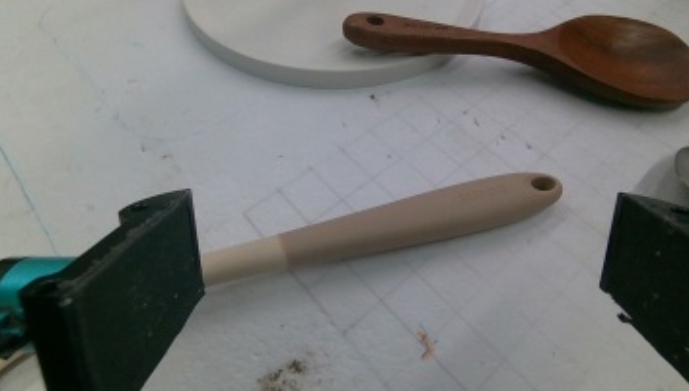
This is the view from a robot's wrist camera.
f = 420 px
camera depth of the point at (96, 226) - 0.191m
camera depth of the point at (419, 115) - 0.231m
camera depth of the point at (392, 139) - 0.221m
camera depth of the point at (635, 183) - 0.206m
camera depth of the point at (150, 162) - 0.212m
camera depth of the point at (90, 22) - 0.277m
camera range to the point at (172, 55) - 0.258m
